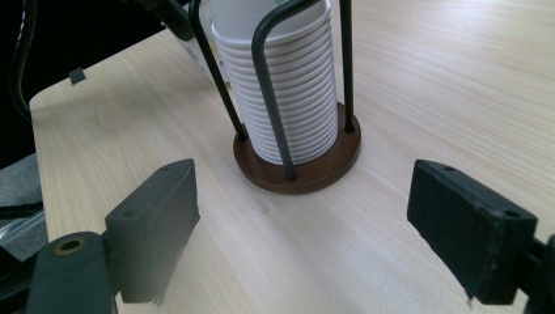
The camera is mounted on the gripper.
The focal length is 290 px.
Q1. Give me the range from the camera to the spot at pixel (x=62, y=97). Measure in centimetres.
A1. 39.4

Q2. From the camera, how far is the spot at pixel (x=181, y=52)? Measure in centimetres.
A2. 40.8

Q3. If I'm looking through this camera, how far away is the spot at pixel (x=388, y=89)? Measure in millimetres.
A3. 269

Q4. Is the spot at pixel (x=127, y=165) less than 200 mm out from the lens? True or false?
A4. false

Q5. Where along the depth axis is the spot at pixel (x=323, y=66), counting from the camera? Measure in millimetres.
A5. 172

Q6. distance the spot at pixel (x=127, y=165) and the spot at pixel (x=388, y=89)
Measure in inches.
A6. 10.2

